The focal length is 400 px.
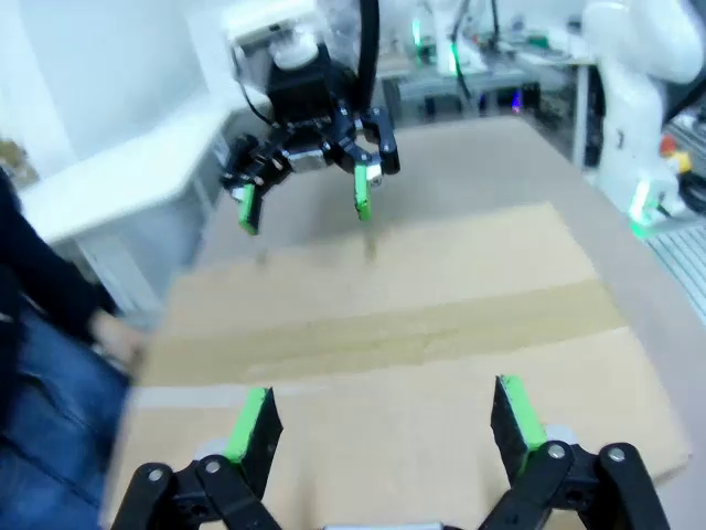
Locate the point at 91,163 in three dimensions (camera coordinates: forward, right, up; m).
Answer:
(1.198, -1.001, 0.448)

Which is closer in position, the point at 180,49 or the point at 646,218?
the point at 646,218

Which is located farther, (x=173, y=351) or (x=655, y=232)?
(x=655, y=232)

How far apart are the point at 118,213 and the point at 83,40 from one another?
1427 mm

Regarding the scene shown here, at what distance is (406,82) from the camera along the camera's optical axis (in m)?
1.48

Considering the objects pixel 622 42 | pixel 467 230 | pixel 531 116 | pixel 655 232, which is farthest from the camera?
pixel 531 116

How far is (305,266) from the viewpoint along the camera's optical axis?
1.002 ft

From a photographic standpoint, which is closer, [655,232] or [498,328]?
[498,328]

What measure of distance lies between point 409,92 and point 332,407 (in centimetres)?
153.2

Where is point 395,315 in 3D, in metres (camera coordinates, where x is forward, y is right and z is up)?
(0.254, 0.022, -0.020)

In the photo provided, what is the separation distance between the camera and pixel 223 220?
0.62m

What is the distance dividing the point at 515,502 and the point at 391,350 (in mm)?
163

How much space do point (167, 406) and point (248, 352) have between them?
2.56 inches

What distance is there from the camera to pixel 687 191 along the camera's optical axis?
65.2cm

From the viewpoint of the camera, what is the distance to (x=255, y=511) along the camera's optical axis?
75 mm

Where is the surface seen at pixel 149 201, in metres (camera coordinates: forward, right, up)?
(0.772, -0.460, 0.181)

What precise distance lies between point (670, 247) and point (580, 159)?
5.053 feet

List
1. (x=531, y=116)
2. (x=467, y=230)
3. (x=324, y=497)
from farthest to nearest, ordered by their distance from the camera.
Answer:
(x=531, y=116) → (x=467, y=230) → (x=324, y=497)

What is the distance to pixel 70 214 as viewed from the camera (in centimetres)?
86.0

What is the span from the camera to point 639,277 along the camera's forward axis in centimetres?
37.3

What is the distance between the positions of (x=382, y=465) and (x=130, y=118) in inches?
90.39

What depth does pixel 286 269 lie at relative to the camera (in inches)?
12.05

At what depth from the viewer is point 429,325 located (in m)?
0.24
